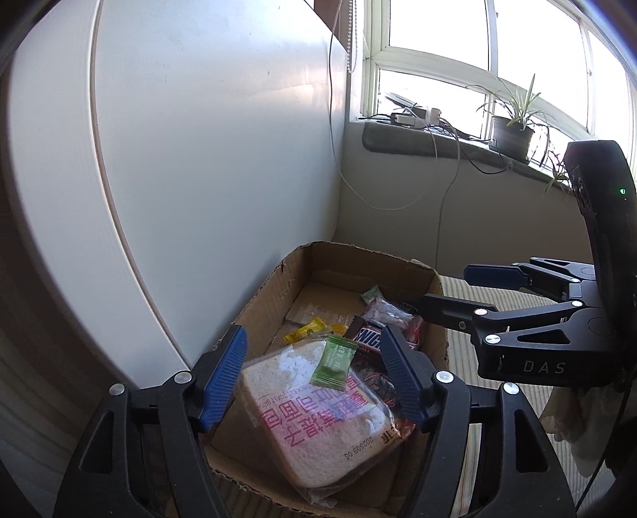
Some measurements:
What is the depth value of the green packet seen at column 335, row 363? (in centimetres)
The camera is 16.7 centimetres from the green packet seen at column 335, row 363.

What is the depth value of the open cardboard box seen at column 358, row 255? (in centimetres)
The camera is 28.6 centimetres from the open cardboard box seen at column 358, row 255.

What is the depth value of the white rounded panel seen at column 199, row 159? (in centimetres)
The camera is 12.7 centimetres from the white rounded panel seen at column 199, row 159.

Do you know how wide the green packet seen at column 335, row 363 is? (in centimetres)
Approximately 2.2 centimetres.

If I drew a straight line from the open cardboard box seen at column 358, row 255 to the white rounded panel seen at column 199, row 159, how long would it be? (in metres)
About 0.207 metres, straight-line.

